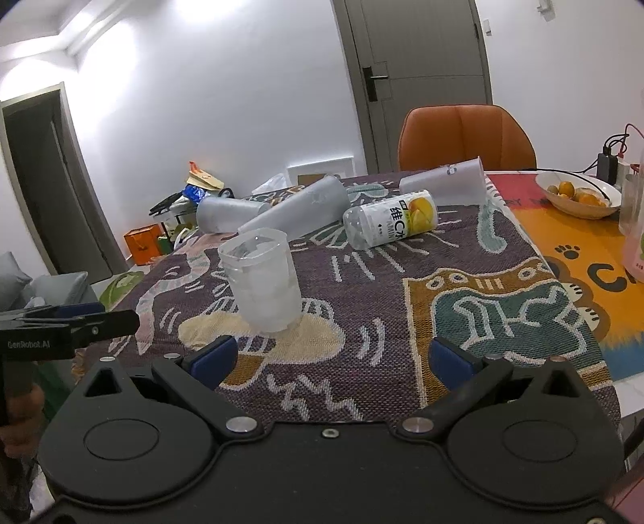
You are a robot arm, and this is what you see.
1. Compared with the surface at (x=344, y=238), is the surface at (x=85, y=263) farther from the camera?
1: Yes 2: No
1
2. Straight-line distance, the surface at (x=344, y=238) to the surface at (x=231, y=67)?
1: 0.86 metres 2: 1.83 metres
2
3. What's the spatial distance between the surface at (x=192, y=433) and the surface at (x=199, y=197)?
1: 2.12 metres 2: 1.03 metres 3: 0.50 metres 4: 4.36 metres
1
4. The surface at (x=293, y=354) closer than 0.47 metres to the lens?
1: No 2: Yes
2
5. Is the surface at (x=199, y=197) more distant from the camera than 3 metres?
1: No 2: Yes
1
6. Work out how far the surface at (x=231, y=67) is from the camera's viewpoint.
1: 0.88 metres 2: 1.59 metres
2
7. checking depth order, the surface at (x=399, y=112) or the surface at (x=192, y=433) nearer the camera?
1: the surface at (x=399, y=112) 2: the surface at (x=192, y=433)
2
